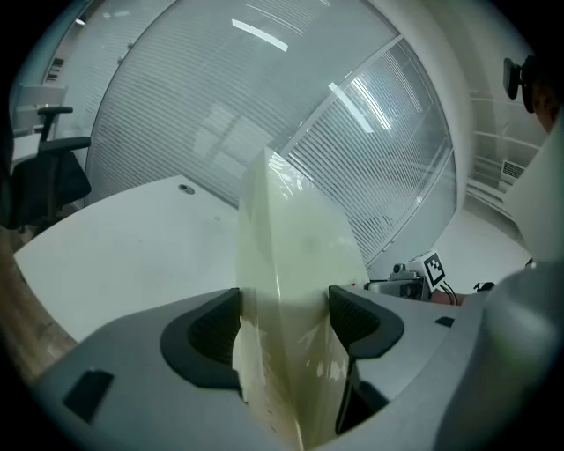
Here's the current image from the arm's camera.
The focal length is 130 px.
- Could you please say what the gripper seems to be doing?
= Holding a pale, shiny item
- Between the spot at pixel x=363, y=181 and the spot near x=295, y=290, what's the distance, in millimeters? Digits only.
= 786
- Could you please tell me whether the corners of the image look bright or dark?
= Dark
- The spot at pixel x=202, y=135 closer than the spot near x=295, y=290? Return a boolean.
= false
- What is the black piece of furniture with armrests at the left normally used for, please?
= Sitting on
